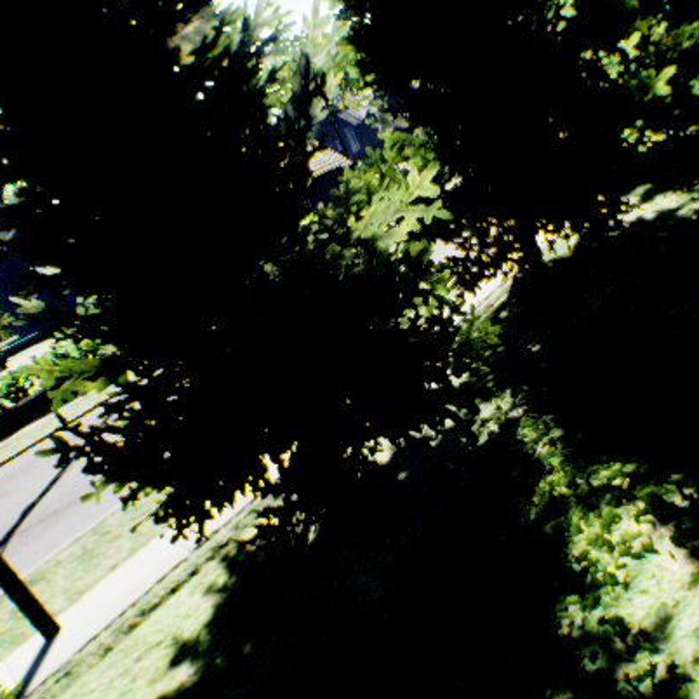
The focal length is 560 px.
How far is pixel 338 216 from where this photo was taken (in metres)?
6.33

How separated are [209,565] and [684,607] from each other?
599cm

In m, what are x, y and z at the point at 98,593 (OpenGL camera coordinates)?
(-3.33, -3.30, -7.87)

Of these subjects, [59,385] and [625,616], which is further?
[59,385]

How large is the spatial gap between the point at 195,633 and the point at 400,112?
321 inches

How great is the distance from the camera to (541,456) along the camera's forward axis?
16.4 ft

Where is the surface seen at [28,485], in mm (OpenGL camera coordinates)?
(-7543, -3247, -14026)

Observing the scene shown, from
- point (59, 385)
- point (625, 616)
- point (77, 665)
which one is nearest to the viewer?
point (625, 616)

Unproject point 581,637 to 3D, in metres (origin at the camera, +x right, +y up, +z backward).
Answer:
(1.37, -1.68, -3.16)

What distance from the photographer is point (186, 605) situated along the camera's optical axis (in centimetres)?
689

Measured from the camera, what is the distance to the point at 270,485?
6021 millimetres

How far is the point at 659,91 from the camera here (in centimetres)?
792

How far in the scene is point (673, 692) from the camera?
2.56 metres

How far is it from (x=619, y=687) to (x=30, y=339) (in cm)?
5508

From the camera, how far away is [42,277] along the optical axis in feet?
17.0

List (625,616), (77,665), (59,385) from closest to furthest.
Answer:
(625,616) → (77,665) → (59,385)

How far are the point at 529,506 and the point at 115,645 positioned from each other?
5236 mm

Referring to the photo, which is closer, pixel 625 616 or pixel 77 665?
pixel 625 616

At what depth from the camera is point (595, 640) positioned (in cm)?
307

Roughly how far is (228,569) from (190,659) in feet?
4.19

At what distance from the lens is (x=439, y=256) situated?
17422 mm

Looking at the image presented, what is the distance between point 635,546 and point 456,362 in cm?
292
